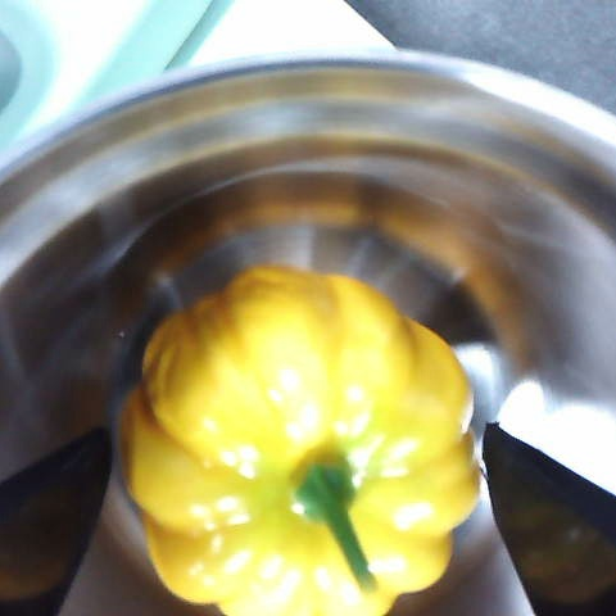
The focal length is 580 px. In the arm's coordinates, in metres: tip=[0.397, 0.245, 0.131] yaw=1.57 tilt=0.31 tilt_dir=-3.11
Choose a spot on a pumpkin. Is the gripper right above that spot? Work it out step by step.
Pumpkin: at (302, 498)
Going straight down, the gripper lands at: (301, 445)
Gap right in the picture ≈ 0.000 m
Gap up in the picture ≈ -0.004 m
Picture right, in the arm's axes = (cos(yaw), sin(yaw)) = (cos(1.57), sin(1.57)) = (0.001, 1.000)
Picture up, in the arm's axes = (-sin(yaw), cos(yaw)) = (-1.000, 0.001)
Move = gap right × picture right + gap up × picture up = 0.000 × (0.001, 1.000) + (-0.004) × (-1.000, 0.001) = (0.004, 0.000) m
Goal = tip + move = (0.397, 0.245) + (0.004, 0.000) = (0.401, 0.245) m
Distance to move = √(0.004² + 0.000²) = 0.004 m
Lined up (within 0.02 m)? 0.004 < 0.02, so yes
